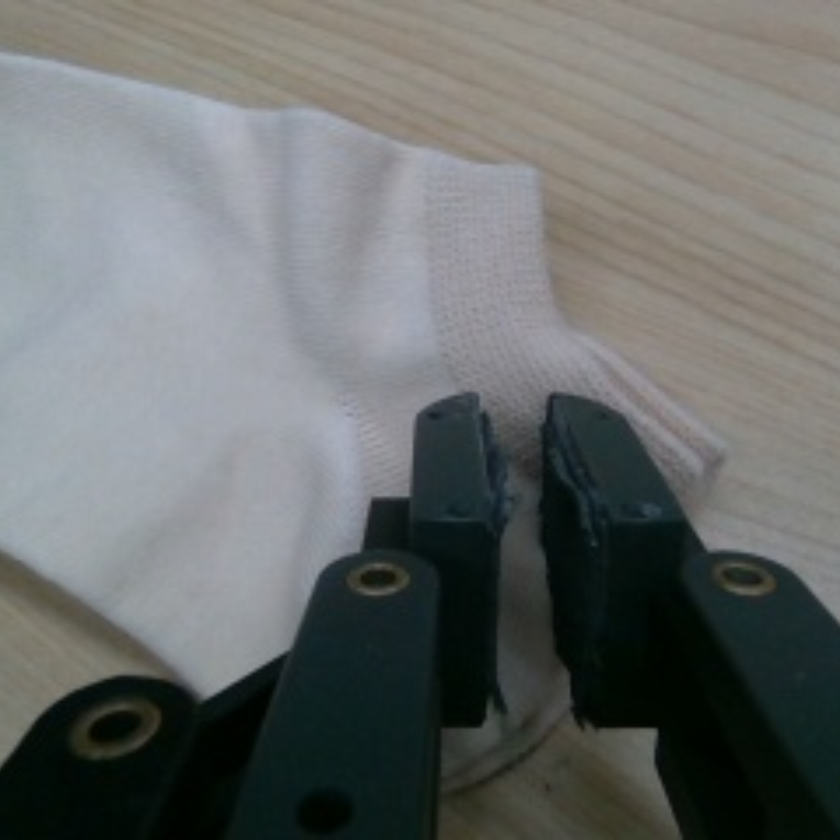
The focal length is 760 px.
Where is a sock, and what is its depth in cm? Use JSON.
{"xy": [113, 334], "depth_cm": 11.9}
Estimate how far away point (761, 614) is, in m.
0.064
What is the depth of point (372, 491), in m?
0.101
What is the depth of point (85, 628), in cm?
10.2
